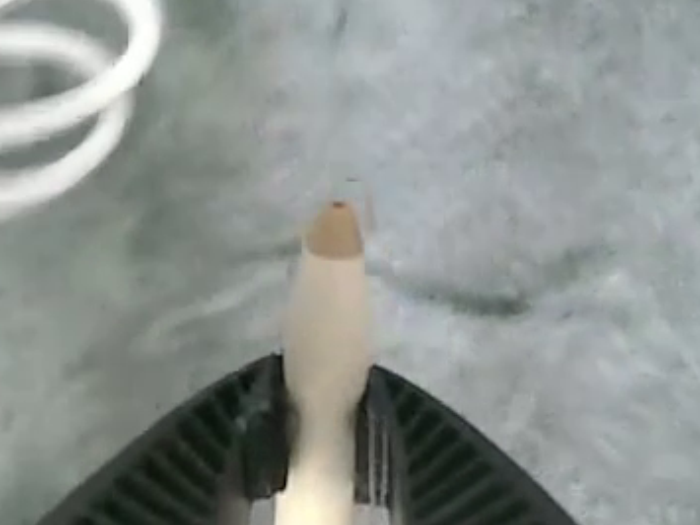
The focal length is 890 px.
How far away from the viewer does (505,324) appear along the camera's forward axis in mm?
236

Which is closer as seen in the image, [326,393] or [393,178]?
[326,393]

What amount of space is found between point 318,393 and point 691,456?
154 millimetres

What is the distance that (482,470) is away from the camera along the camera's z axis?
108 millimetres

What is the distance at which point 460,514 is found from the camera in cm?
10.1

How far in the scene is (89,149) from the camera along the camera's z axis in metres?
0.24

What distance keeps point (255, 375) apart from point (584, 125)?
12.6cm

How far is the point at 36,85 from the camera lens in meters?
0.24

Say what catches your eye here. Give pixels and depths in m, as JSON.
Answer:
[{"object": "pencil", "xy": [322, 285], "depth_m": 0.117}]

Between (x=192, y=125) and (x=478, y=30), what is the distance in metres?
0.08

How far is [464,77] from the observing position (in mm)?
220

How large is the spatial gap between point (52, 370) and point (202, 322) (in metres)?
0.05

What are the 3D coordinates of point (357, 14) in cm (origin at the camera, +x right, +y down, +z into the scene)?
(0.2, -6.1, 21.9)

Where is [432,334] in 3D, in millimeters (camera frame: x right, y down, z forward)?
(23, 20, 241)

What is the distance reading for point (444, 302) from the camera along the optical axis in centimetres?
23.8

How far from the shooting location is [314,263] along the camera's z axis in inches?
4.61

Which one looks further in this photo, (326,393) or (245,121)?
(245,121)

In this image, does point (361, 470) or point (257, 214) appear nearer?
point (361, 470)
